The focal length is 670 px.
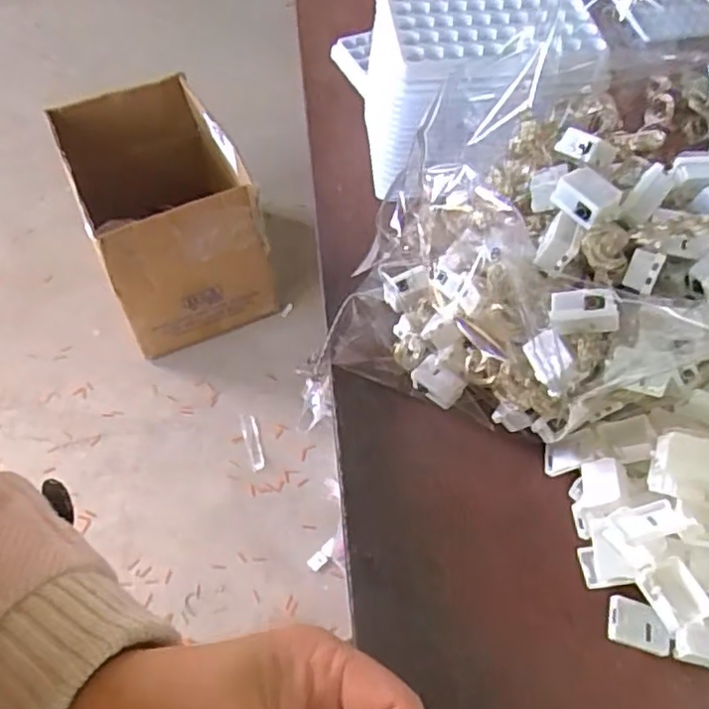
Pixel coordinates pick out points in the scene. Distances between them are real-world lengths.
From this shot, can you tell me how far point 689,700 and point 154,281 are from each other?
992 mm

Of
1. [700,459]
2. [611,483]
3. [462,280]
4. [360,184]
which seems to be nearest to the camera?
[700,459]

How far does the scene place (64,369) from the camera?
122.7 cm

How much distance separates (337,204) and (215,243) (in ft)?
2.345

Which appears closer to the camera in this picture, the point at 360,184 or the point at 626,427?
the point at 626,427

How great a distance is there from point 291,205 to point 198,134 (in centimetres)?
31.9

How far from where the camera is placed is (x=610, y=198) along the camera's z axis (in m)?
0.292

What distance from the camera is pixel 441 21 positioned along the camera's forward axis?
1.326 feet

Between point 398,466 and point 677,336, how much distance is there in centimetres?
14.8

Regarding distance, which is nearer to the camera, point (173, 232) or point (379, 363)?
point (379, 363)

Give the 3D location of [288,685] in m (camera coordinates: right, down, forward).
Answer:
(-0.022, 0.113, 0.227)

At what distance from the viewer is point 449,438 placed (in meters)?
0.358

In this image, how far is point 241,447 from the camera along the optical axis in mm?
1151

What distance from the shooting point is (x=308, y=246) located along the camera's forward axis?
1.418 metres

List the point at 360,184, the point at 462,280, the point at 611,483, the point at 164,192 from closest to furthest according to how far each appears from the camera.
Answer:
the point at 611,483
the point at 462,280
the point at 360,184
the point at 164,192

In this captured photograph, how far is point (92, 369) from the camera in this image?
1218mm

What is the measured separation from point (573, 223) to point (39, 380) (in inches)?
45.27

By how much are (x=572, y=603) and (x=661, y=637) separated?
0.130 ft

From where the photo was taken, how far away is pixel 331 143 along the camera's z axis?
0.495 metres

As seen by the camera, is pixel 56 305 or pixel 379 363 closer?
pixel 379 363

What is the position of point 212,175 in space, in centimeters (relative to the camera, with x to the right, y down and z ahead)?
(-27.1, -34.1, 127.0)

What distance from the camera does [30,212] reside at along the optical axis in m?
1.507

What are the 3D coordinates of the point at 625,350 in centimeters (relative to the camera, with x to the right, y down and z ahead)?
(11.7, -0.2, 29.0)
